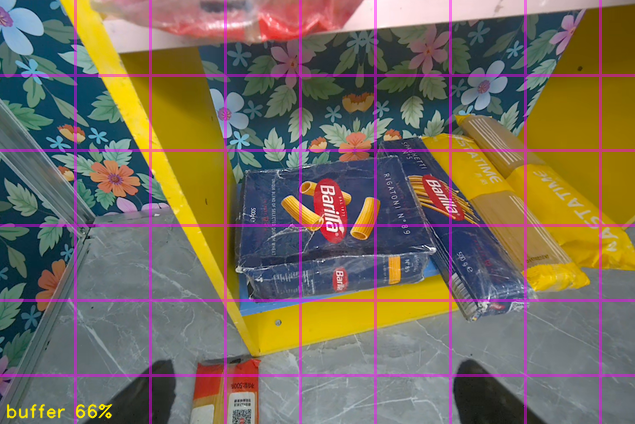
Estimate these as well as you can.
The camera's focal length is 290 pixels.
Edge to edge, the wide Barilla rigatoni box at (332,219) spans 0.198 m.
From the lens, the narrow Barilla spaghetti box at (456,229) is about 0.327 m away.
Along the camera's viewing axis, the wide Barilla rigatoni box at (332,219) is 0.313 m out.
